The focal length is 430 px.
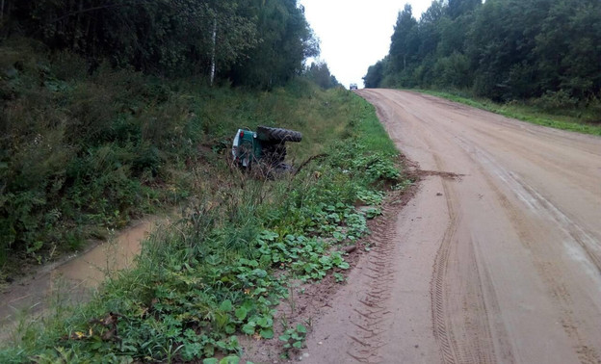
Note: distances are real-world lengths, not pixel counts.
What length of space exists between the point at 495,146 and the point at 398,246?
27.8 ft

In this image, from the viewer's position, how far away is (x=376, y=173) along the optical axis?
29.7 ft

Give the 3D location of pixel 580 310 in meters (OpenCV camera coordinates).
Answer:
(2.49, 1.15, 3.81)

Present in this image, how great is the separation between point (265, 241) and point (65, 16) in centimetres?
1008

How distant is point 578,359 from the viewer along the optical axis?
315 centimetres

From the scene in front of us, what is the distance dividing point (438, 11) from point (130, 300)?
75050 millimetres

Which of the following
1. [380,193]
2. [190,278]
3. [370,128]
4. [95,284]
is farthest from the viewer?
[370,128]

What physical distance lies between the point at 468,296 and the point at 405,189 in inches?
170

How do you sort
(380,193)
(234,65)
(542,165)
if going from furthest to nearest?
(234,65)
(542,165)
(380,193)

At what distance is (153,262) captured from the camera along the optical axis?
4137 millimetres

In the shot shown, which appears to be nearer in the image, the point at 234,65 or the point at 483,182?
the point at 483,182

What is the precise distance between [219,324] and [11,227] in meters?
4.82

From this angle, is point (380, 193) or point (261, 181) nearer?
point (261, 181)

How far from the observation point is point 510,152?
37.6 feet

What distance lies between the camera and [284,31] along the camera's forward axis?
84.8 ft

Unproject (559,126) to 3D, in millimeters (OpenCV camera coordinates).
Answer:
(10402, -2228, 17188)

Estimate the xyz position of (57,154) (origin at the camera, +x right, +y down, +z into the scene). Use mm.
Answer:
(-4219, -476, 7414)

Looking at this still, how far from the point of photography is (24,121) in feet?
24.9

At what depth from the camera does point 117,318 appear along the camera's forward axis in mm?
3293

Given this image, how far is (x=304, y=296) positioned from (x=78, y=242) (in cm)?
486

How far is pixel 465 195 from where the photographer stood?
7672mm

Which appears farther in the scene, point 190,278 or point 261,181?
point 261,181

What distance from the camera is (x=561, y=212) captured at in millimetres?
6504
